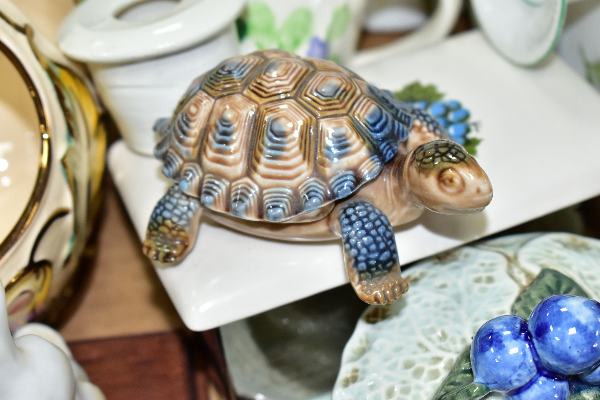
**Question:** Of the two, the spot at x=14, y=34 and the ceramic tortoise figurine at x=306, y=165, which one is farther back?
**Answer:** the spot at x=14, y=34

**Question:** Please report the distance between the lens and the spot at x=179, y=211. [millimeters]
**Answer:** around 364 millimetres

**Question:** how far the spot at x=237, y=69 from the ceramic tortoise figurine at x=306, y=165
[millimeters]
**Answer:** around 55 millimetres

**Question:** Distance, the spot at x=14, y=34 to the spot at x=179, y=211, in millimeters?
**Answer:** around 118 millimetres

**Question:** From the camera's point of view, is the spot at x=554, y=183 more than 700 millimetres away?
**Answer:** no

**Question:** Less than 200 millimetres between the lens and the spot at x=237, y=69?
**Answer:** no

